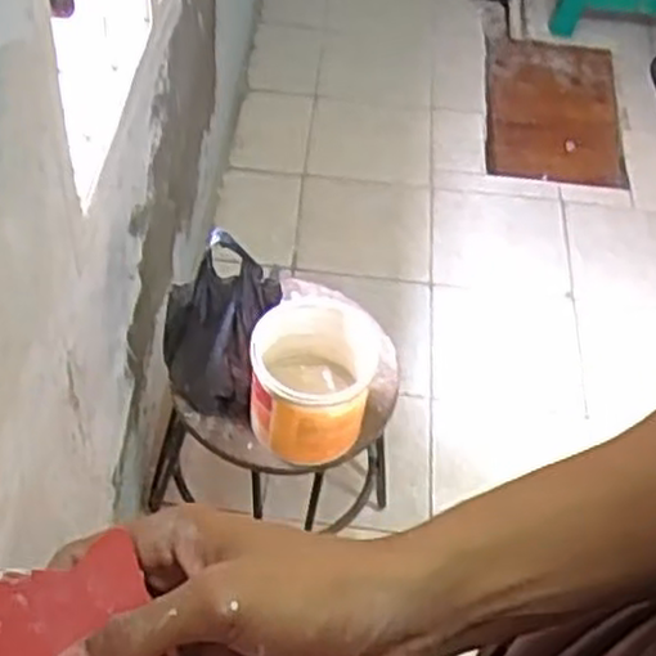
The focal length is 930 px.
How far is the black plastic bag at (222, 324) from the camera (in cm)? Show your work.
Edges: (240, 244), (192, 409)
Real size ≈ 22.5 cm
Apparent size = √((240 - 192)² + (409 - 244)²) = 172 px
Depth = focal length × real size / apparent size = 930 × 22.5 / 172 = 121.7 cm
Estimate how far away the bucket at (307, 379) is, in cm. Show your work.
Edges: (314, 295), (314, 465)
Real size ≈ 22.2 cm
Apparent size = 465 - 295 = 170 px
Depth = focal length × real size / apparent size = 930 × 22.2 / 170 = 121.4 cm
